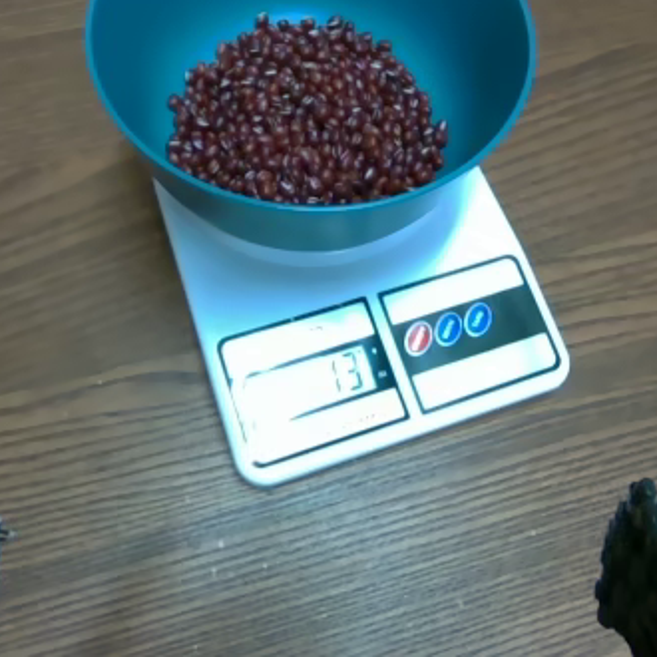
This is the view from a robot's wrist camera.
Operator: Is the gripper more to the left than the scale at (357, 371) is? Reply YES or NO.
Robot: YES
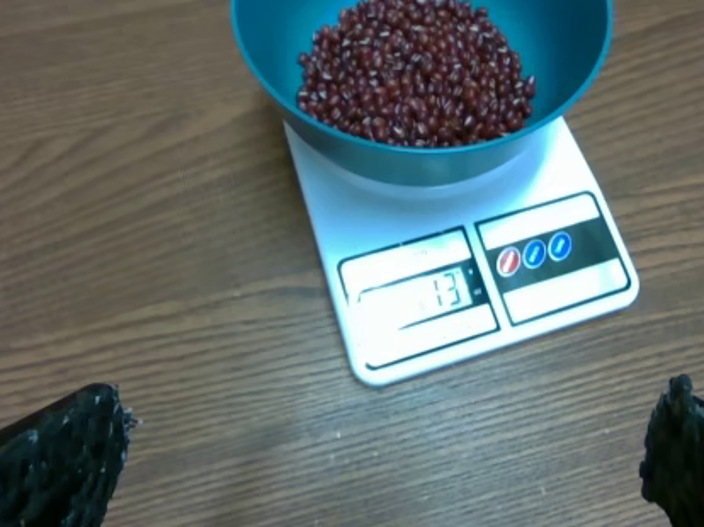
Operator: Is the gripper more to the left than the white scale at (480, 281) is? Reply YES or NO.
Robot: YES
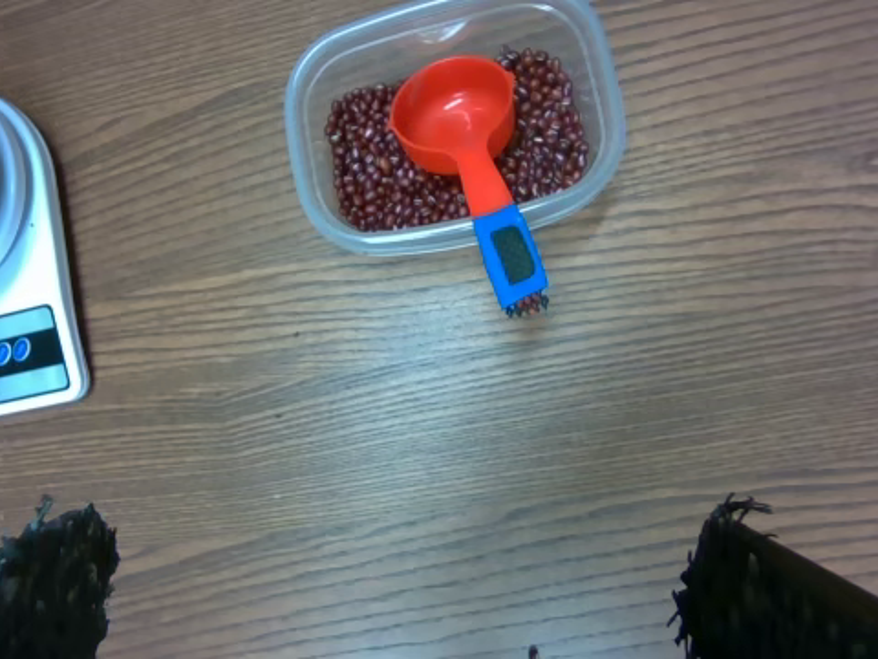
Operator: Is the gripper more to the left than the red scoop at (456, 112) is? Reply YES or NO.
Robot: YES
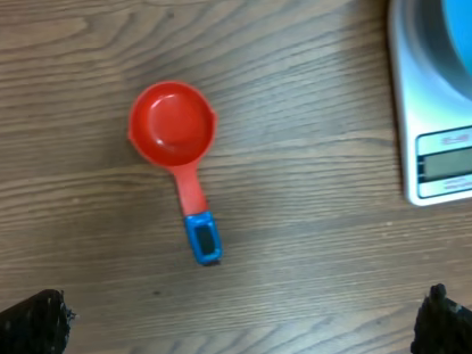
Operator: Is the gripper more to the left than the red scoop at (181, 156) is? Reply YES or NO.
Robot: NO
